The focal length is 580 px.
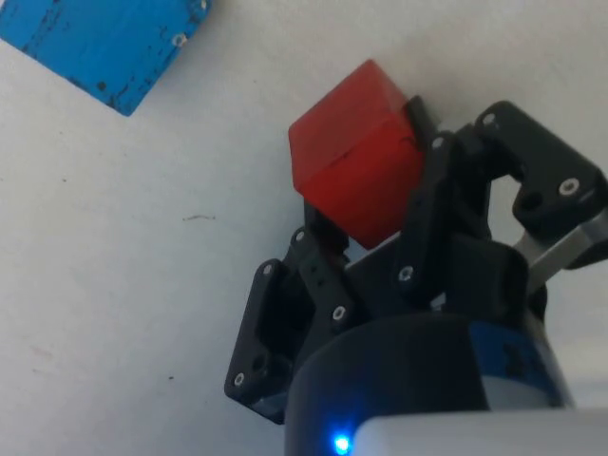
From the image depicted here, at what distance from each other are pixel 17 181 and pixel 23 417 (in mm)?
178

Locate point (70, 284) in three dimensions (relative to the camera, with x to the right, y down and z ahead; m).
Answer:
(-0.123, 0.024, 0.305)

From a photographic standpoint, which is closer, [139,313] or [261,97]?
[261,97]

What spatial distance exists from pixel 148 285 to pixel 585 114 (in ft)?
0.77

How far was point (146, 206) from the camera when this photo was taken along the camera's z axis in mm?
281

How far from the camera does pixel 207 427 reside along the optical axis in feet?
1.30

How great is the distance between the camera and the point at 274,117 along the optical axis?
0.26 m

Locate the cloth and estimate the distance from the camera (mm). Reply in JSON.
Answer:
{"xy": [124, 248], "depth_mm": 295}

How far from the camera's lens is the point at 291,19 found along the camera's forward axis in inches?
9.17

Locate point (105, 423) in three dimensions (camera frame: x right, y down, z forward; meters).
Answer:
(-0.130, 0.121, 0.379)

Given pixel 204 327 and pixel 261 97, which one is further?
pixel 204 327

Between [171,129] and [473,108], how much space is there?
13.8cm

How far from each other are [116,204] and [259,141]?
0.08m

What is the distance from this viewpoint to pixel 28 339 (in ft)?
1.07

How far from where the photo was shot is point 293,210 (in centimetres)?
29.2

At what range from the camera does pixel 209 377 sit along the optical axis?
36.4cm

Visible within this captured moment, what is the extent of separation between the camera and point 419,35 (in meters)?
0.24

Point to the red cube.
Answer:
[355, 180]

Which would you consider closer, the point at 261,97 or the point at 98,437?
the point at 261,97

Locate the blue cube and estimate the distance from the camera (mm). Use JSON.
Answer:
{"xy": [99, 43], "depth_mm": 183}
